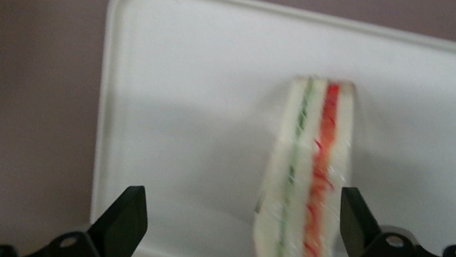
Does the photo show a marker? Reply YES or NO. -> NO
How should I move, left or right, to get my gripper in line with the sandwich near (306, 175)? -> right
